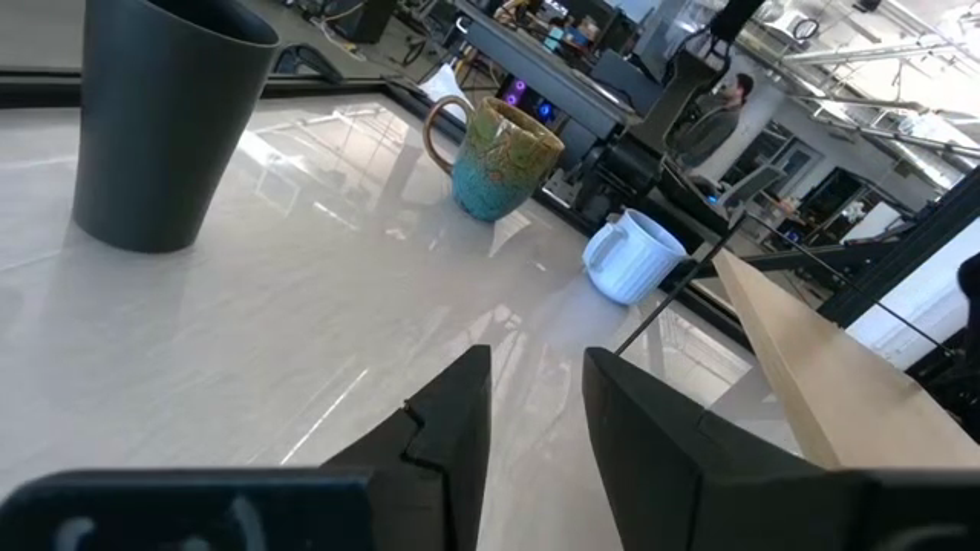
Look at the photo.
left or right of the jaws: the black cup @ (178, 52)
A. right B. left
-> B.
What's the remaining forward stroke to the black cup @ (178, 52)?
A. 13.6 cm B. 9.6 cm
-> A.
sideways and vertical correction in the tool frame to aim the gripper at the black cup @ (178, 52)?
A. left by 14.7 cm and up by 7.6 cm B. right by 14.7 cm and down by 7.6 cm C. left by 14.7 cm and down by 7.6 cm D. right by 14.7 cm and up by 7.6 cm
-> A.
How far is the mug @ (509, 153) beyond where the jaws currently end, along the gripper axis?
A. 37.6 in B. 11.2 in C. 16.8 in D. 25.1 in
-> C.
